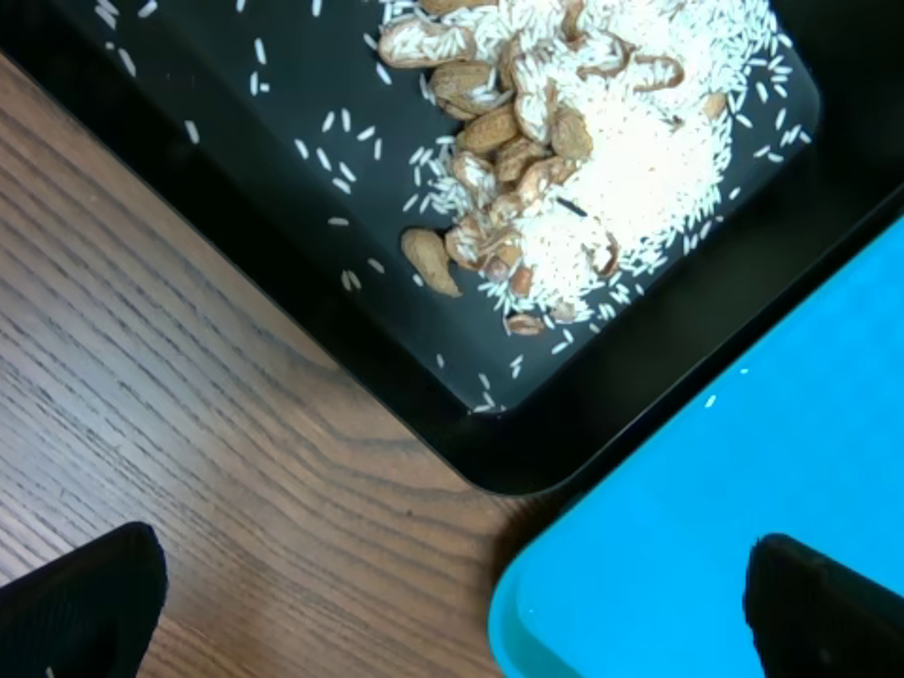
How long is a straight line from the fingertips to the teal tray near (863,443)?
approx. 9.4 in

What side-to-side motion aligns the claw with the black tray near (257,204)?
2.4 in left

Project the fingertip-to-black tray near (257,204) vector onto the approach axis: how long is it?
approx. 4.6 in

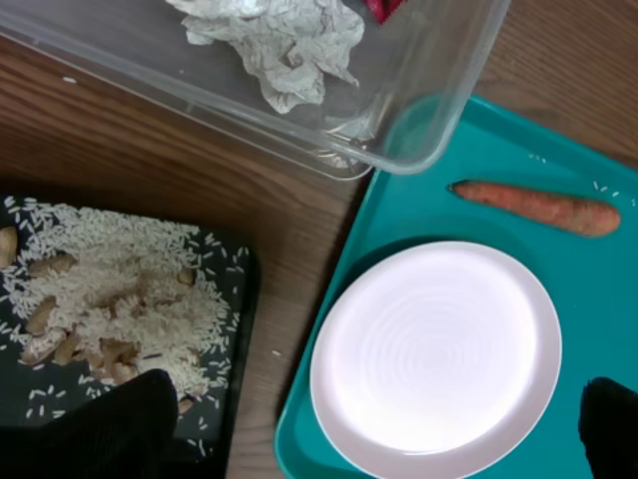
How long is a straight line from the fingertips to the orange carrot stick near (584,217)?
approx. 10.0 in

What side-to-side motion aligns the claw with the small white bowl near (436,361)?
1.7 in right

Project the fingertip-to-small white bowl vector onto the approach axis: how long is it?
approx. 7.0 in

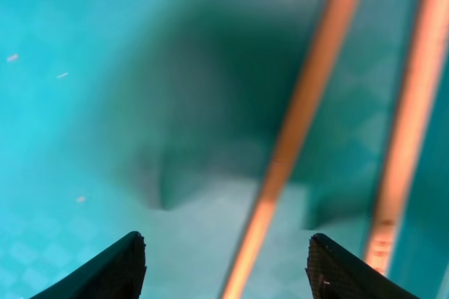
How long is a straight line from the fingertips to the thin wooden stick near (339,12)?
approx. 3.3 in

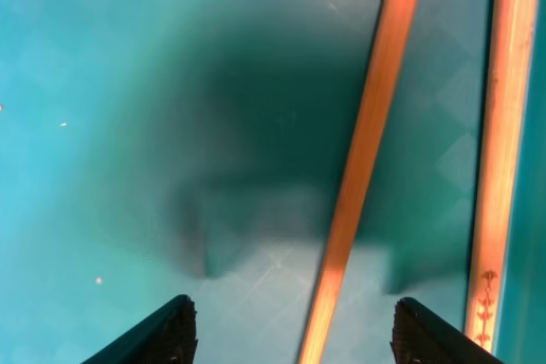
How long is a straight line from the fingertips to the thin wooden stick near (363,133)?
approx. 2.1 in

